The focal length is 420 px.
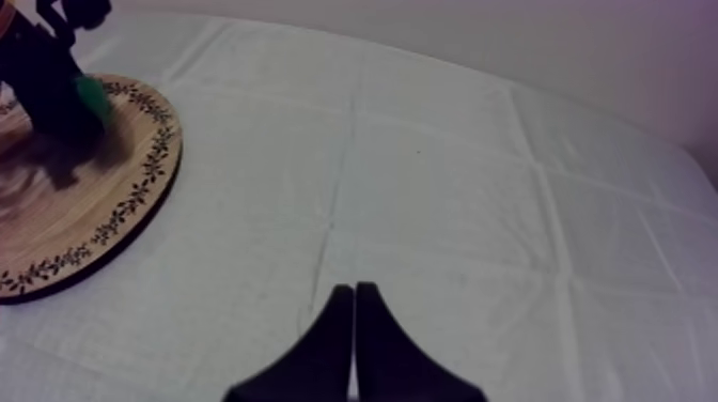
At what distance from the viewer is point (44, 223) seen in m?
0.266

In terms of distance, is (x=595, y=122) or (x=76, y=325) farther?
(x=595, y=122)

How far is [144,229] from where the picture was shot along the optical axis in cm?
29.7

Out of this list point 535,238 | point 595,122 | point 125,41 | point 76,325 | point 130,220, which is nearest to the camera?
point 76,325

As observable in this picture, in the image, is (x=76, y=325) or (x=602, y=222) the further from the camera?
(x=602, y=222)

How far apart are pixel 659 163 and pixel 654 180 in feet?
0.249

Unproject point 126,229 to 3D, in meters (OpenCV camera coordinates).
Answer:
(-0.188, 0.020, 0.280)

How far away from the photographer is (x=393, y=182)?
0.396 meters

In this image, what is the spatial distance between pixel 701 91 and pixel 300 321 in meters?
0.802

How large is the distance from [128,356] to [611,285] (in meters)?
0.427

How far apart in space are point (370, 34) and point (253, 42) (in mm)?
173

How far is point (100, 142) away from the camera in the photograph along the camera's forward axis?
34.0 cm

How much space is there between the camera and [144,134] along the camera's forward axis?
0.357m

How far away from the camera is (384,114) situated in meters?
0.472

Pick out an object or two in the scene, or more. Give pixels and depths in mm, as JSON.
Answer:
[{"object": "grey-white cloth", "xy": [449, 214], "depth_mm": 384}, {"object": "plain pale wall", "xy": [514, 44], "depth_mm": 578}]

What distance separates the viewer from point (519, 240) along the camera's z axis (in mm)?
382

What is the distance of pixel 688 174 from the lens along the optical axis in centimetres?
58.7

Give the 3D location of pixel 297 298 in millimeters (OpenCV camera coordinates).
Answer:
(-52, 68, 287)
